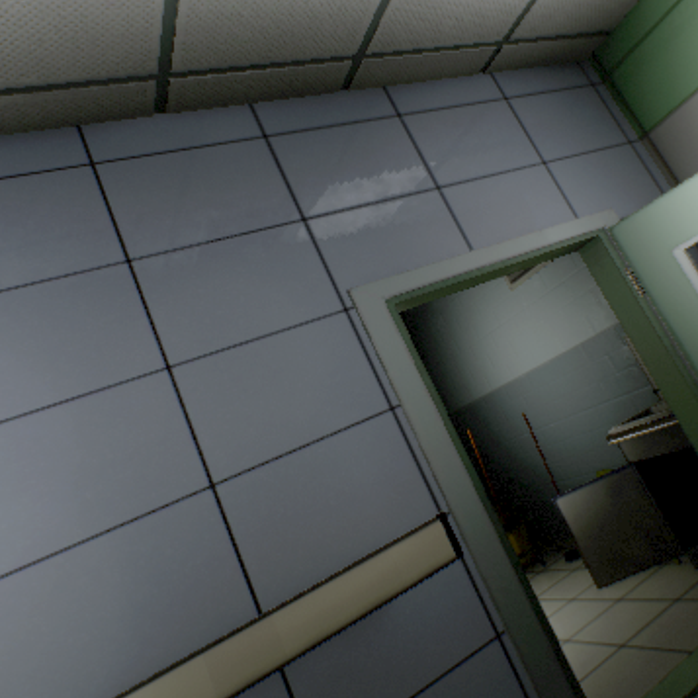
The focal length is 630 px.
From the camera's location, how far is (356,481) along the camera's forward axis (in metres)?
2.61

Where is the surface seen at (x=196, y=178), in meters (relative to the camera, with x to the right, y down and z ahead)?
(-0.70, -0.79, 2.83)

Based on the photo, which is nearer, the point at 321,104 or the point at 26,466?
the point at 26,466

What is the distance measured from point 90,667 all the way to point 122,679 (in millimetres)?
105

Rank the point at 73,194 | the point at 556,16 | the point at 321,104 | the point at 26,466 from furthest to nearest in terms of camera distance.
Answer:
the point at 556,16 > the point at 321,104 > the point at 73,194 > the point at 26,466

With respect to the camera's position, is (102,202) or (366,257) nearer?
(102,202)

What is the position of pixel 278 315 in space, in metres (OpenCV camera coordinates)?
(-0.30, -0.16, 2.74)

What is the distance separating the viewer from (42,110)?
2558 millimetres

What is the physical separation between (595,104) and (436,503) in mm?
2923

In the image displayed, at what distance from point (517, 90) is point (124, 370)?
114 inches

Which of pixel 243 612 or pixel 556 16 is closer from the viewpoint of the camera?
pixel 243 612

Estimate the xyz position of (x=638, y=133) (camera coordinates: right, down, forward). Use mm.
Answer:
(1954, -1459, 4001)

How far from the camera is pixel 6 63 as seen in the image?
7.43ft

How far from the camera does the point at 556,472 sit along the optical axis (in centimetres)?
584

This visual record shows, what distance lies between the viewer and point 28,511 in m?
2.22

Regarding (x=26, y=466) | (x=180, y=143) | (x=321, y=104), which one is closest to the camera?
(x=26, y=466)

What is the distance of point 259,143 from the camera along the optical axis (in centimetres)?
301

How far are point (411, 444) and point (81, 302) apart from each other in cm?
147

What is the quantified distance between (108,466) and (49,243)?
3.03 ft

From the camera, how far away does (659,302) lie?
3367mm

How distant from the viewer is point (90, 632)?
2169 mm

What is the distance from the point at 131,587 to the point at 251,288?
121cm

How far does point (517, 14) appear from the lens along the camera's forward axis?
327 cm
